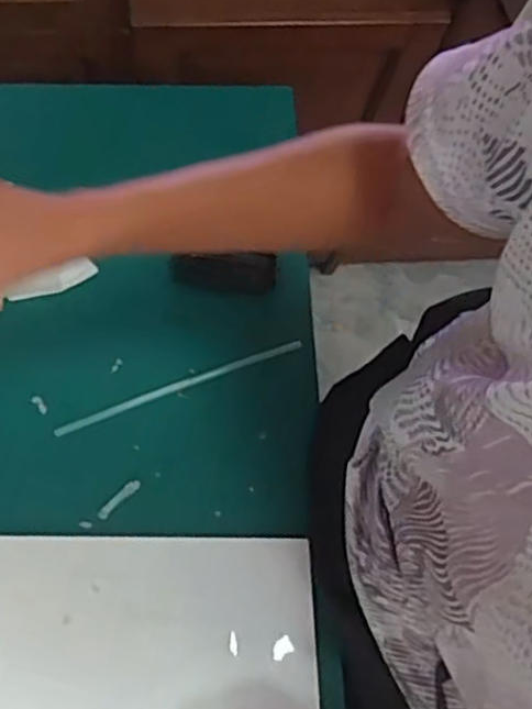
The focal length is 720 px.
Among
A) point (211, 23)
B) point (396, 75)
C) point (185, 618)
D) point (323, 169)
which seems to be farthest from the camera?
point (396, 75)

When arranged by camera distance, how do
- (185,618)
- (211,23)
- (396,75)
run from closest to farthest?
(185,618), (211,23), (396,75)

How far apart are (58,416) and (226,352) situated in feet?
0.615

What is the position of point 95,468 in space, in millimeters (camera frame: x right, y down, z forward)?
(-172, 111, 727)

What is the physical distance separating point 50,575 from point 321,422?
11.75 inches

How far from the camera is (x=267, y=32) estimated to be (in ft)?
2.859

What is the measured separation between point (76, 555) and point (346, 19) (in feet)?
2.250

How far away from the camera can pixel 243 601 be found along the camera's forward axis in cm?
71.3

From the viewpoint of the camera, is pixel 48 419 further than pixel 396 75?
No

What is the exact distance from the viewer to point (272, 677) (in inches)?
27.47

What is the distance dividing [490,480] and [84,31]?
2.370ft

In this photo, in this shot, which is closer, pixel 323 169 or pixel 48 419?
pixel 323 169

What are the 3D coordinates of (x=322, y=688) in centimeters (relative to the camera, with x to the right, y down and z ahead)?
(4.5, 29.0, 70.2)

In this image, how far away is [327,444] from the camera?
0.748 m

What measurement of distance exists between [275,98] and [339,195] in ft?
1.485

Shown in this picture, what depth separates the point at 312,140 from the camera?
455mm

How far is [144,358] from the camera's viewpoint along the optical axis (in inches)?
30.16

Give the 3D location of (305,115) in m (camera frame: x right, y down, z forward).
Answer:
(0.056, -0.346, 1.021)

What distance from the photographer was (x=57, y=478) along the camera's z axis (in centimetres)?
72.0

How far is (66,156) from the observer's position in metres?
0.865

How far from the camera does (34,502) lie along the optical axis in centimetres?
71.1

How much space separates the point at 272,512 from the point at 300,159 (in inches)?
15.58
